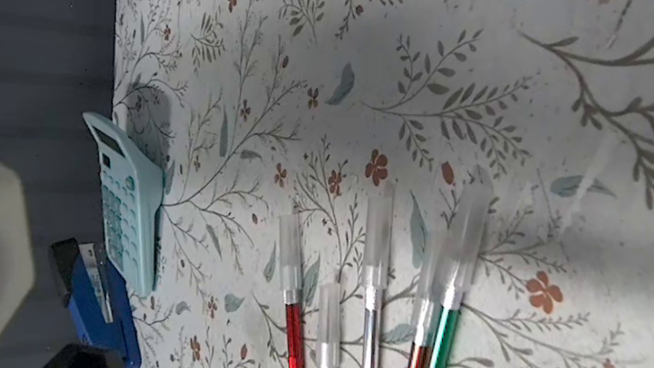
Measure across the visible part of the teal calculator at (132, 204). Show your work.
Real size ≈ 14.4 cm
Edge pixels: (119, 127), (148, 294)
Apparent size = √((148 - 119)² + (294 - 127)²) = 169 px
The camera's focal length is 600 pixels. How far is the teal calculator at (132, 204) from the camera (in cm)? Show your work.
Distance = focal length × real size / apparent size = 600 × 14.4 / 169 = 51.1 cm
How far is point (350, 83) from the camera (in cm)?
31.6
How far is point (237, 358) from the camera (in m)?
0.411
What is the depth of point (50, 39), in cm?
66.5
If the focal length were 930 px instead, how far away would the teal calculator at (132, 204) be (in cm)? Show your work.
Distance = focal length × real size / apparent size = 930 × 14.4 / 169 = 79.2 cm
